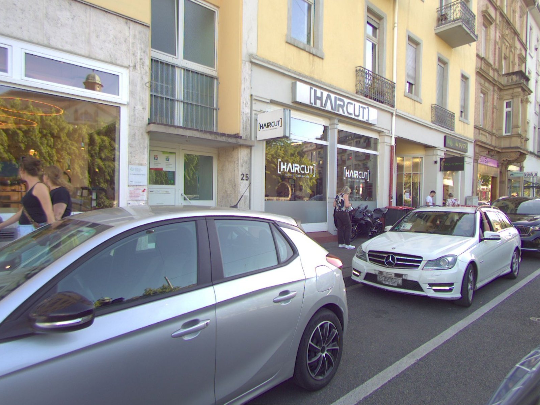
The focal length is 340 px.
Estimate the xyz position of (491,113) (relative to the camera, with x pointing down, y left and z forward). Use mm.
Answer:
(-5056, -13042, 20259)

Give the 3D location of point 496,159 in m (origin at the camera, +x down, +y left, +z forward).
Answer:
(-2.57, -13.89, 21.13)

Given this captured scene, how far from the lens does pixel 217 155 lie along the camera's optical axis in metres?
8.28

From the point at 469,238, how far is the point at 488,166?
695 inches

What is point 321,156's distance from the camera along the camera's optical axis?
10.2 metres

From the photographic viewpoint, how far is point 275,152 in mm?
15570

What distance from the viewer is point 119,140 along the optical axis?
5837 mm

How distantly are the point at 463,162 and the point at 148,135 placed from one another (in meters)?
13.9

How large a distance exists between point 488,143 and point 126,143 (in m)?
20.4

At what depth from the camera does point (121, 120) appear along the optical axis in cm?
589

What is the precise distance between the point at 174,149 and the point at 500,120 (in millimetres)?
22255

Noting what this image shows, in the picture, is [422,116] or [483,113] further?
[483,113]

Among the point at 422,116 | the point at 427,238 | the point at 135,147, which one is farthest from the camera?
the point at 422,116

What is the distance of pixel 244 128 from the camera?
305 inches

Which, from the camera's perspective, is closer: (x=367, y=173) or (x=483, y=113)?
(x=367, y=173)

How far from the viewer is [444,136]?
1571 centimetres

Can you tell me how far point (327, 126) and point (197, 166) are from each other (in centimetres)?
415

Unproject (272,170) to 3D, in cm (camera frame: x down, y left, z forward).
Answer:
(-141, -11, 1549)

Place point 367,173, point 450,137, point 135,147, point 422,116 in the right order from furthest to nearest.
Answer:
1. point 450,137
2. point 422,116
3. point 367,173
4. point 135,147

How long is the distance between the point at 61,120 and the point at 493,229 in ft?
37.9

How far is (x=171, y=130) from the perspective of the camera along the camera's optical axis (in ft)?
20.5

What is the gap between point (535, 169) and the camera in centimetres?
2643

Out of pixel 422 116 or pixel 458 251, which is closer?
pixel 458 251
